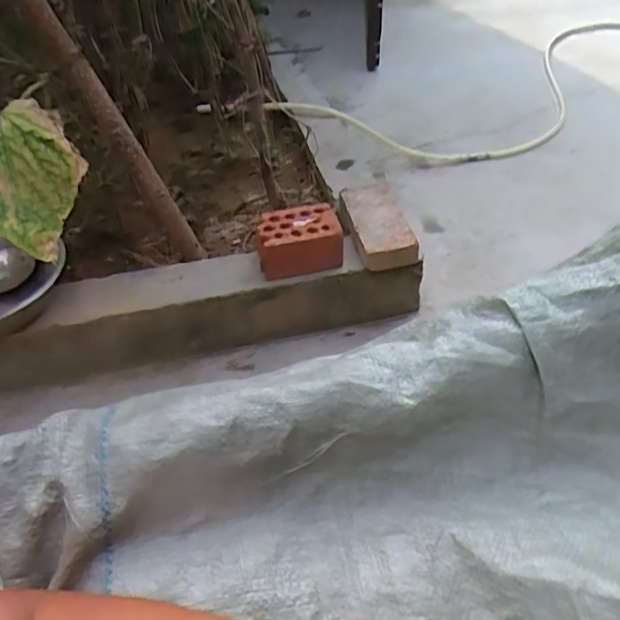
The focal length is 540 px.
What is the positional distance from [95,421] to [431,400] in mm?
231

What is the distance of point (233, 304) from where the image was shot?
1.00m

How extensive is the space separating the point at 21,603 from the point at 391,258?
816 mm

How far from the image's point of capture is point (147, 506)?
0.34m

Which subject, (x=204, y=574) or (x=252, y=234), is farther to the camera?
(x=252, y=234)

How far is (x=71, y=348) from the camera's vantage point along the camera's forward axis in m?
1.00

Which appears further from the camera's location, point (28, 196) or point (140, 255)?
point (140, 255)

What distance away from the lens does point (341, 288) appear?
103.7cm

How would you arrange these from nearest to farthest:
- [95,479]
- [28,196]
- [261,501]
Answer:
[95,479] → [261,501] → [28,196]

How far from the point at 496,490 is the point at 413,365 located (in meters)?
0.12

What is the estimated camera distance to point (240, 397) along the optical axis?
37.0 centimetres

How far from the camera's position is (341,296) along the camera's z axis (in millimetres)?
1056

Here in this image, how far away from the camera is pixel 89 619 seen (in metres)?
0.28

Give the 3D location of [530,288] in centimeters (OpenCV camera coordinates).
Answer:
(16.9, -1.7, 41.0)

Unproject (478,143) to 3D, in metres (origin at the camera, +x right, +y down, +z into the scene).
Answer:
(0.523, -0.516, 1.658)

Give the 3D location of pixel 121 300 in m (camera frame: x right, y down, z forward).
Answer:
(-0.340, -0.016, 0.967)

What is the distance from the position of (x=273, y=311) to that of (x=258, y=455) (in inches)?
27.17

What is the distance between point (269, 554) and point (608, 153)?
191.1cm

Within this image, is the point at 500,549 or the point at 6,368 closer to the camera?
the point at 500,549

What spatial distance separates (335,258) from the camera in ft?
3.33

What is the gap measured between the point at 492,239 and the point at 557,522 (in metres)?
1.07

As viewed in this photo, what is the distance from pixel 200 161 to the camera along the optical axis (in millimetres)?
1345

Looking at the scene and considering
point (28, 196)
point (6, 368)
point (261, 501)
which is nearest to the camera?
point (261, 501)
